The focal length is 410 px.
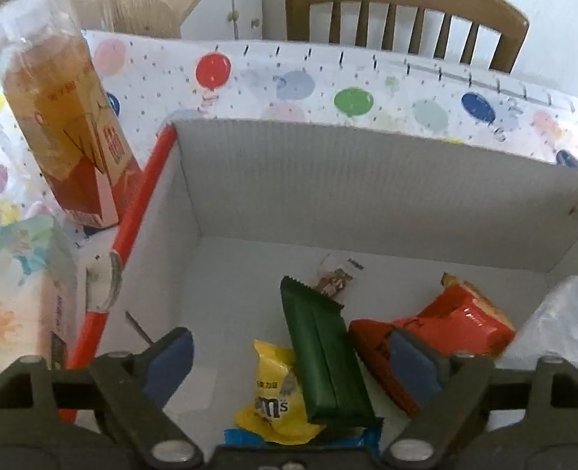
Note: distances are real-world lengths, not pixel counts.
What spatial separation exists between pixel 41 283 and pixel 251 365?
0.134m

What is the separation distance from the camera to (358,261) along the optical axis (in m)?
0.280

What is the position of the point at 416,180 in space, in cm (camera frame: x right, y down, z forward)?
(7.3, -3.2, 22.4)

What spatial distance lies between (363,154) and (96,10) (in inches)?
16.06

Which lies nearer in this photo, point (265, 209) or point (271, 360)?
point (271, 360)

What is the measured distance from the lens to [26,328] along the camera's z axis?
6.70 inches

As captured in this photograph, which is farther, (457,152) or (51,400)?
(457,152)

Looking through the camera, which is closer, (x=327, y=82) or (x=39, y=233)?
(x=39, y=233)

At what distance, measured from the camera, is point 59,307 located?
0.205 metres

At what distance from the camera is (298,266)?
278 mm

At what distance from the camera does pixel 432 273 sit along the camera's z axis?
274mm

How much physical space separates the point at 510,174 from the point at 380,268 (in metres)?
0.111

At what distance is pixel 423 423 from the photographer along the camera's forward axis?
0.214ft

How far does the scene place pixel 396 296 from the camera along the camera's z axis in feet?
0.870

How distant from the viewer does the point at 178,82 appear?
0.396m

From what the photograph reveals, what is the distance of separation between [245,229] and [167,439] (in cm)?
22.2

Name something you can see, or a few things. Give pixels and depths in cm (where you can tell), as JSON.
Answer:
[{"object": "red packet", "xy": [439, 322], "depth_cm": 19.4}, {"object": "silver packet", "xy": [569, 322]}, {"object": "tea bottle", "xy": [59, 116], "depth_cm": 21.4}, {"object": "tissue pack", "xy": [5, 306], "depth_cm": 17.4}, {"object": "small brown snack", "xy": [336, 281], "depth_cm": 26.5}, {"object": "green bar", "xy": [325, 360], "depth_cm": 19.9}]

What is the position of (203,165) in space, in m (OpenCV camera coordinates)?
(-0.051, -0.041, 0.236)
